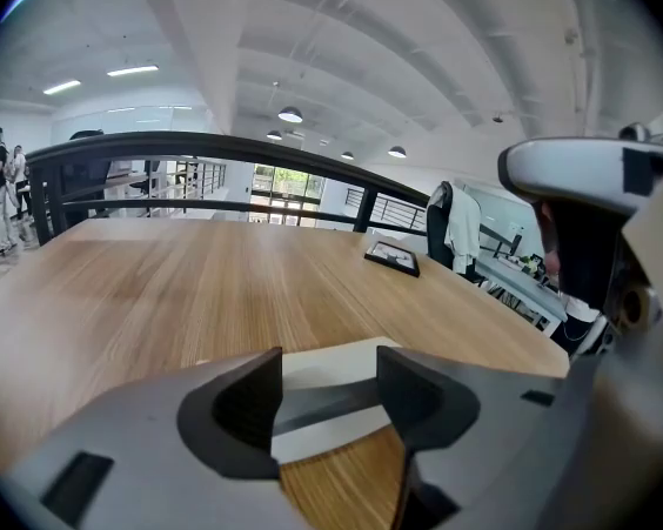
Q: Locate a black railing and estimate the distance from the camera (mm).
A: <247, 152>, 497 mm
